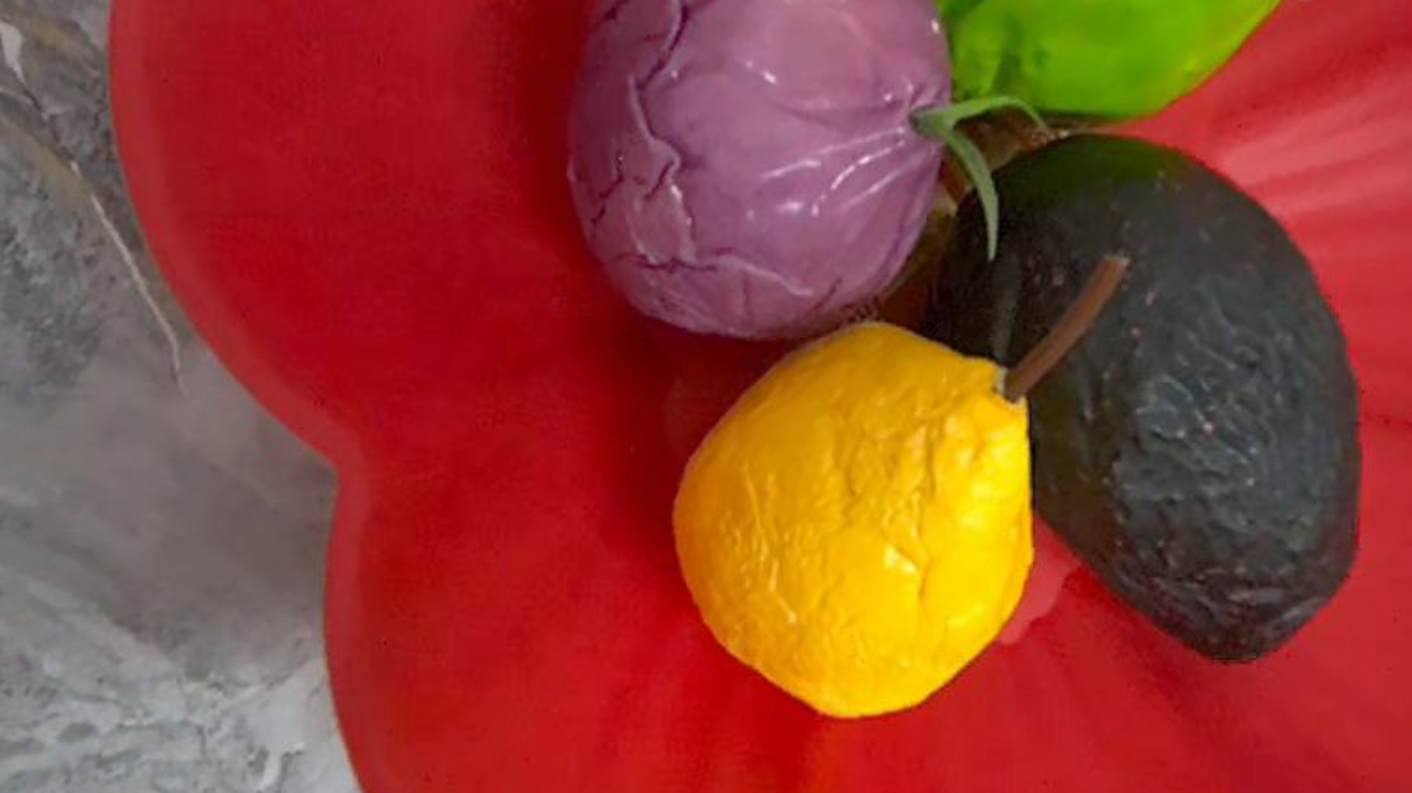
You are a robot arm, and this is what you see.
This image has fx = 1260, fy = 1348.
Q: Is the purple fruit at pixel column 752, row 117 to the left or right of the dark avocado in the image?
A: Left.
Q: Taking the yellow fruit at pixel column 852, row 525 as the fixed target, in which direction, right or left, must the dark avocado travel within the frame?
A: Left.
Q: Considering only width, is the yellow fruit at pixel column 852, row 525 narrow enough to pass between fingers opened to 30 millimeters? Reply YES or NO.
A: NO.
